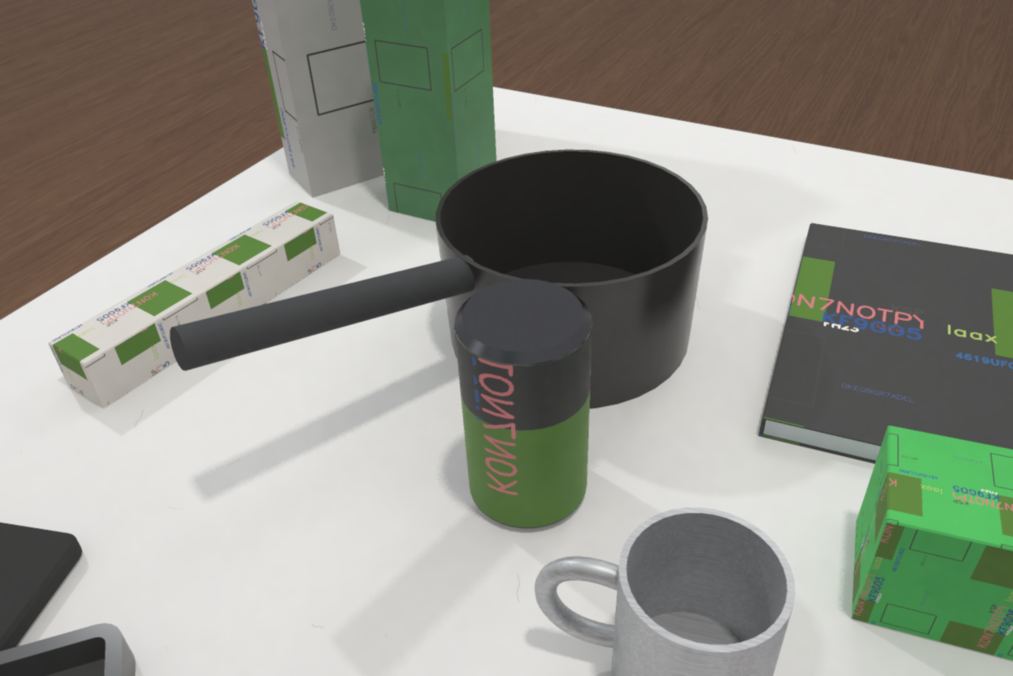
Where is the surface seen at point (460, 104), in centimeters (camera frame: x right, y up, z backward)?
(-3.5, 17.9, -65.1)

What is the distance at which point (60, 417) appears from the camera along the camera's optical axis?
0.54 m

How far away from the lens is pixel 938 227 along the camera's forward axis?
2.231 ft

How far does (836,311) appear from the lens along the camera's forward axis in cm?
57.4

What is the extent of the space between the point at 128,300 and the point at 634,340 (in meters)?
0.34

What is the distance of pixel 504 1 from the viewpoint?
318.3 cm

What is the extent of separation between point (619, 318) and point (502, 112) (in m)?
0.47

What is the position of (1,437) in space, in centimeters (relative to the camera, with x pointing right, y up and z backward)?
(-31.4, -6.2, -52.9)

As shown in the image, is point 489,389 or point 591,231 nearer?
point 489,389

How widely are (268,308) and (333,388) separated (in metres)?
0.14

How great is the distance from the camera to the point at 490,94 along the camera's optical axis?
2.262 feet

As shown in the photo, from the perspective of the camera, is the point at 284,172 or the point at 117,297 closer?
the point at 117,297

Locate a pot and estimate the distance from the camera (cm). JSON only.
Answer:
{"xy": [526, 238], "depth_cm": 63.6}

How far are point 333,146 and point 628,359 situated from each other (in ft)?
1.21

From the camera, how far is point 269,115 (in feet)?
7.98

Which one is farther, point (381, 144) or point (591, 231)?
point (381, 144)

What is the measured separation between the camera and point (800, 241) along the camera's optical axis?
0.67 meters

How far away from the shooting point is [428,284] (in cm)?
47.6

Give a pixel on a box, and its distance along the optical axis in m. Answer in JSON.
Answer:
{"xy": [191, 295], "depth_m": 0.578}
